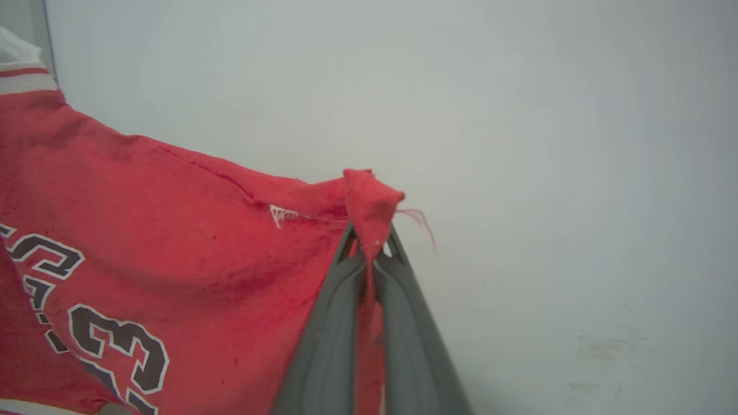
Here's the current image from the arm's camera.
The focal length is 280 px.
### Point to a bare pale wall, then give the depth in centimeters.
<577, 143>, 37.5 cm

